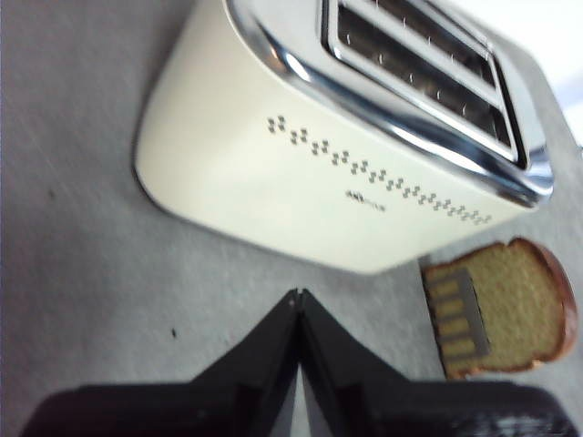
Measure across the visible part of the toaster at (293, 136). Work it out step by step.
Real size ~ 28.2 cm
Edges: (138, 136), (544, 136)
Size in pixels = 544 - 138 = 406 px
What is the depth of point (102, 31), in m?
0.34
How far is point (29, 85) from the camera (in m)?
0.29
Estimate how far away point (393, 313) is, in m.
0.40
